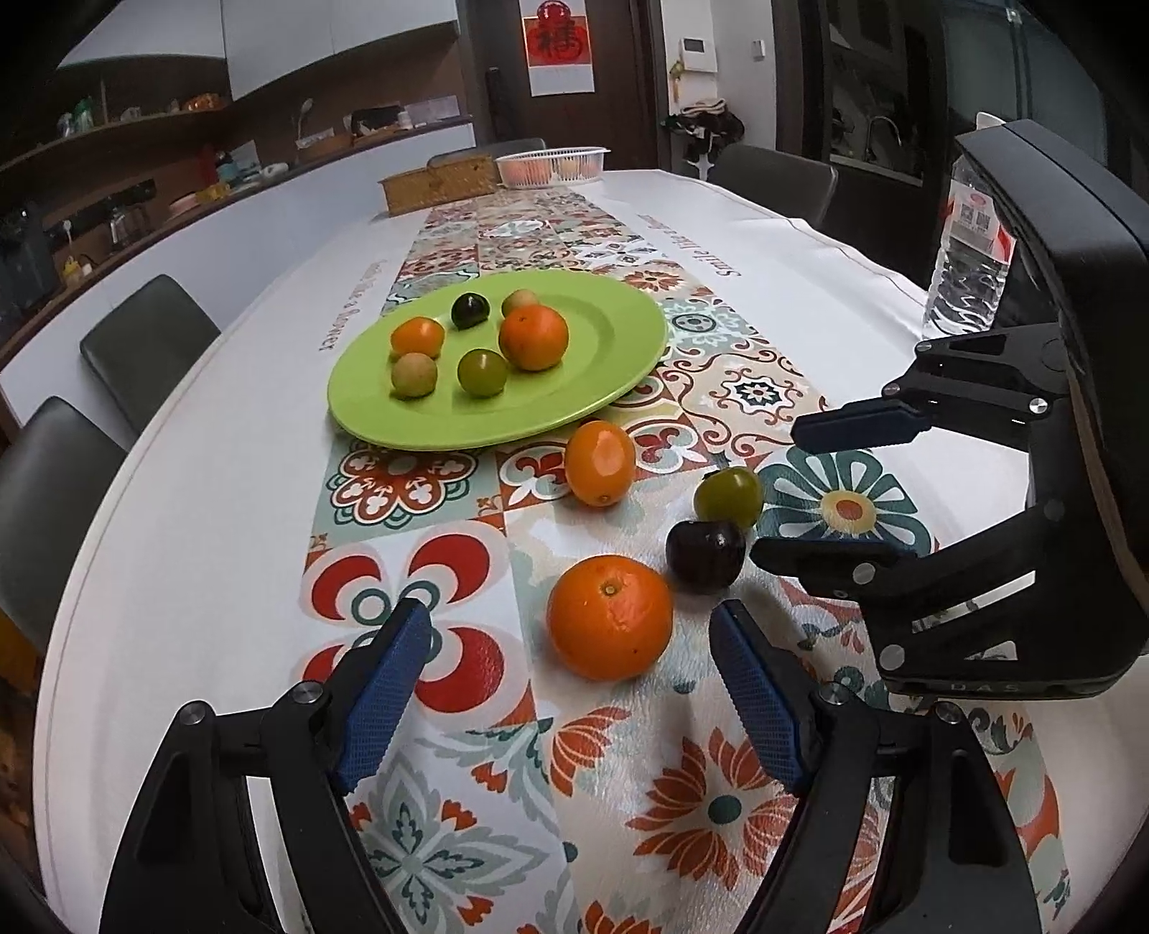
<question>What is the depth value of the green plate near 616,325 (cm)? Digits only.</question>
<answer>27.2</answer>
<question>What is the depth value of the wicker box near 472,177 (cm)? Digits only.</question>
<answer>78.6</answer>
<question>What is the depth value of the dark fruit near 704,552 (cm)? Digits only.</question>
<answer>14.4</answer>
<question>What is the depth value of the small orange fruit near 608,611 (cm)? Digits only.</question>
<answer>12.1</answer>
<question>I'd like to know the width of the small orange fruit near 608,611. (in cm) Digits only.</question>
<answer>3.8</answer>
